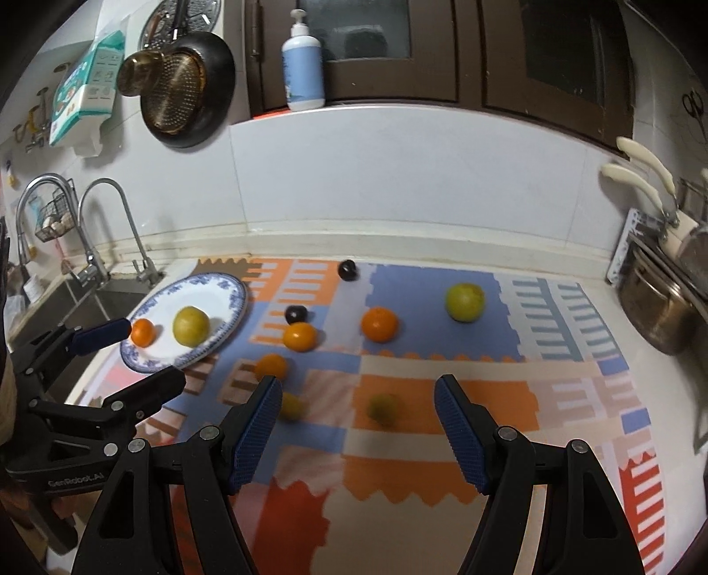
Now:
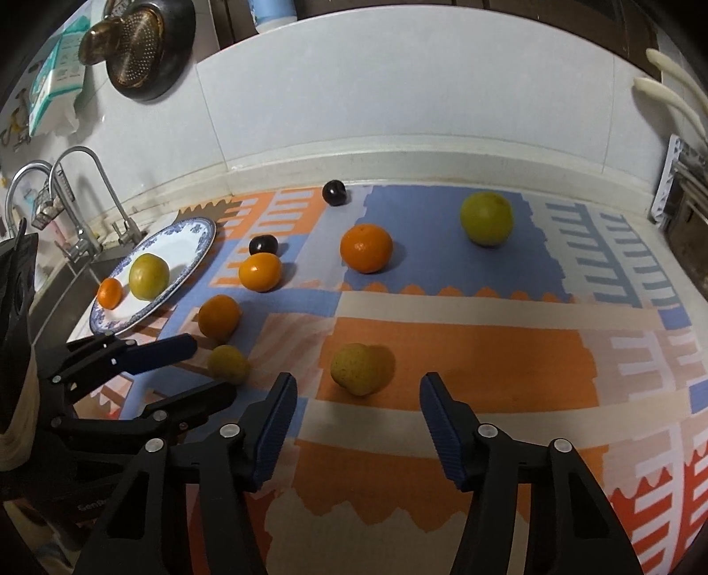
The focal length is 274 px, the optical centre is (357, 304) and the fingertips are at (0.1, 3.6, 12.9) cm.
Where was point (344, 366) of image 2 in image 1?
[370, 406]
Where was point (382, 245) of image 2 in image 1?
[391, 323]
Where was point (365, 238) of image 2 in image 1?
[380, 318]
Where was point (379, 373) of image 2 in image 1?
[393, 411]
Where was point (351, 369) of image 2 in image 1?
[375, 408]
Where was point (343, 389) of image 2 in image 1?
[370, 421]
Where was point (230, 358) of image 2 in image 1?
[289, 402]
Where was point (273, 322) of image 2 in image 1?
[313, 375]
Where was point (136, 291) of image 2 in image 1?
[181, 338]
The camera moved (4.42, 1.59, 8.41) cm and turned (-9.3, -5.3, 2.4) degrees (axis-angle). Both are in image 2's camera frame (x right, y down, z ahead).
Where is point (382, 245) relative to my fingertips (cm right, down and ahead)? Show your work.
Match in image 1: (391, 323)
Lens distortion: small
Corrected for the turn = (391, 323) rotated by (9.3, 5.3, -2.4) degrees = (417, 276)
Disparity in x = 417 - 382 = 35 px
Pixels from centre = 417 - 357 = 60 px
Depth = (focal length × move right - pixels from centre × move ahead) / disparity = (274 × 4.42 - 60 × 8.41) / 35 = (1211.08 - 504.6) / 35 = 706.48 / 35 = 20.2 cm
Right of the camera = (x - centre x) × depth / focal length = (382 - 357) × 20.2 / 274 = 1.8 cm
Down from the camera = (y - centre y) × depth / focal length = (245 - 304) × 20.2 / 274 = -4.3 cm
From the fingertips = (right, down, depth) - fingertips = (1.8, -4.3, 20.2) - (0.1, 3.6, 12.9) = (1.7, -7.9, 7.3) cm
Between the fingers? no
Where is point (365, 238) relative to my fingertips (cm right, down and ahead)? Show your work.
Match in image 1: (380, 318)
Lens distortion: small
Corrected for the turn = (380, 318) rotated by (9.3, 5.3, -2.4) degrees = (406, 272)
Disparity in x = 406 - 365 = 41 px
Pixels from centre = 406 - 357 = 49 px
Depth = (focal length × move right - pixels from centre × move ahead) / disparity = (274 × 4.42 - 49 × 8.41) / 41 = (1211.08 - 412.09) / 41 = 798.99 / 41 = 19.5 cm
Right of the camera ≈ 0.6 cm
Down from the camera ≈ -4.9 cm
From the fingertips = (right, down, depth) - fingertips = (0.6, -4.9, 19.5) - (0.1, 3.6, 12.9) = (0.5, -8.5, 6.6) cm
Between the fingers? no
